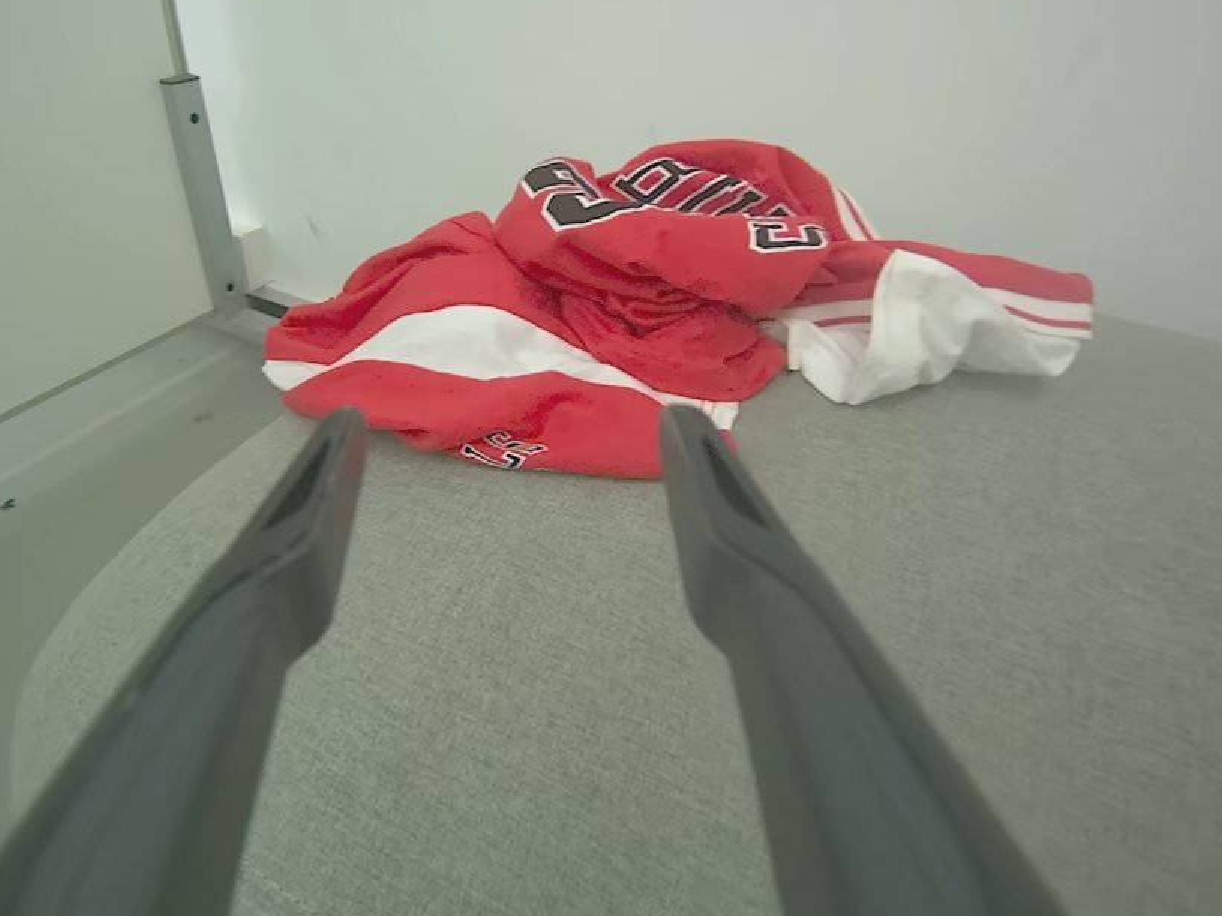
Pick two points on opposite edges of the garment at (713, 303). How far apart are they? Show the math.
True size ≈ 40.1 cm
Edge pixels: (267, 359), (1028, 264)
Size in the image = sqrt((1028 - 267)^2 + (359 - 264)^2) = 767 px
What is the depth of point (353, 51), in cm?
84.6
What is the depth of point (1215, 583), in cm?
24.9
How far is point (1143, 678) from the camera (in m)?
0.223
